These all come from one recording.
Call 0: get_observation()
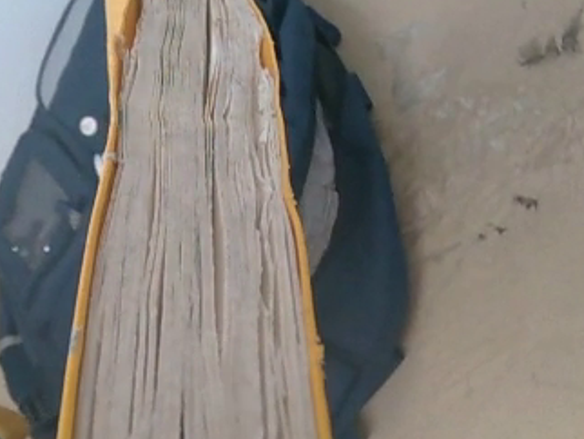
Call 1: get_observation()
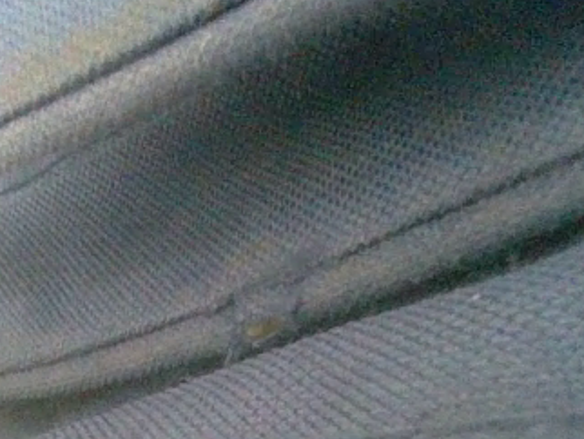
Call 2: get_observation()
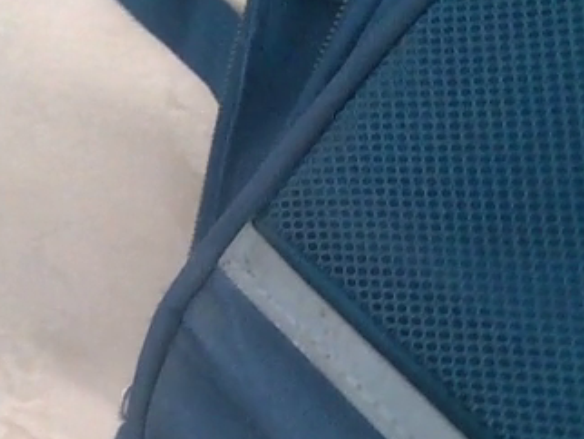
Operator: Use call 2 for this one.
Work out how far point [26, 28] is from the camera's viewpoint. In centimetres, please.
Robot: It's 27.5 cm away.
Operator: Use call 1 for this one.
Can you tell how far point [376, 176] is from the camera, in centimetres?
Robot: It's roughly 7.0 cm from the lens.
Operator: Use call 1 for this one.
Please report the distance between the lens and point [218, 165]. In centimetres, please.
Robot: The camera is 7.3 cm from point [218, 165].
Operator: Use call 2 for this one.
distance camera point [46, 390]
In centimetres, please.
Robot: 29.8 cm, roughly.
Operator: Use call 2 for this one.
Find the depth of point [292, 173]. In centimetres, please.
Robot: It's 15.2 cm away.
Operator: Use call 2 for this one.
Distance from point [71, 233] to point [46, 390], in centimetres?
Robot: I'd say 7.5 cm.
